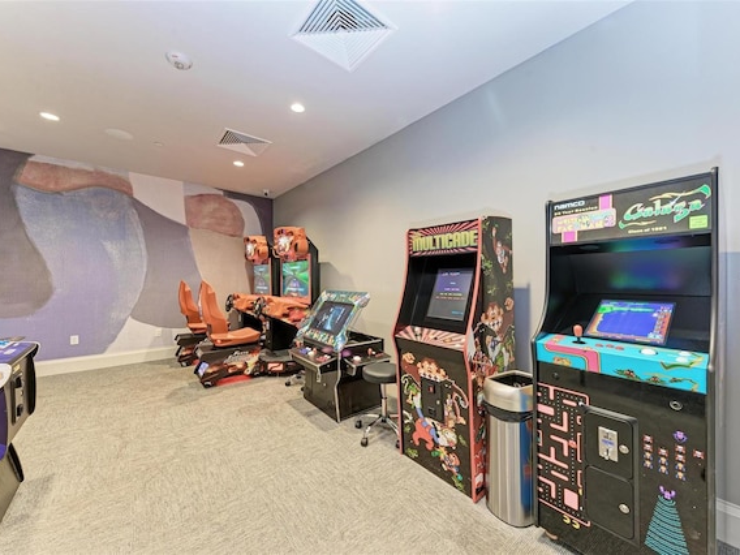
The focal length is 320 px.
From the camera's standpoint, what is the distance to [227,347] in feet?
14.1

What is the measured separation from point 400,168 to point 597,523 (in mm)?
3316

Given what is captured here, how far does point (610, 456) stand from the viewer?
149 centimetres

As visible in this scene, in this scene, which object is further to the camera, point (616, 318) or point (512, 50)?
point (512, 50)

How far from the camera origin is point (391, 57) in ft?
8.12

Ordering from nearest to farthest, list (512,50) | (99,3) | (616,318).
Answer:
(616,318), (99,3), (512,50)

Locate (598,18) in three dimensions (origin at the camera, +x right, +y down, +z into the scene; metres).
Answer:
(1.50, -1.69, 2.12)

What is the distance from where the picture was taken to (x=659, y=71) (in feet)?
6.28

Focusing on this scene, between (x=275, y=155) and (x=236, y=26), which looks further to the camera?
(x=275, y=155)

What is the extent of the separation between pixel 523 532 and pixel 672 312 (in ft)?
4.58

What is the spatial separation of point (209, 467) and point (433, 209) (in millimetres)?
2961

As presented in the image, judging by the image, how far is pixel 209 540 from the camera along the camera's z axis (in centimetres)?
175

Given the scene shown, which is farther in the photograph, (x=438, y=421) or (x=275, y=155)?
(x=275, y=155)

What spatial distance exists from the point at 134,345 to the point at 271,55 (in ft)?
16.6

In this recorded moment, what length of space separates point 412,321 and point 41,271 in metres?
5.37

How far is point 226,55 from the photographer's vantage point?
2431mm

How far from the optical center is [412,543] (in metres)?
1.70

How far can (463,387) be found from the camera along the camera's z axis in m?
2.07

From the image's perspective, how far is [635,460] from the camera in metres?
1.43

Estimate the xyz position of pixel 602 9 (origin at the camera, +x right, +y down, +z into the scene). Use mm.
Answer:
(1469, -1692, 2048)

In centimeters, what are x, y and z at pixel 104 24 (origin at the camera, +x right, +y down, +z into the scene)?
(-175, -167, 213)

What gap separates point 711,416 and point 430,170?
2748 mm

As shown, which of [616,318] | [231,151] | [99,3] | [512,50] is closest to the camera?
[616,318]
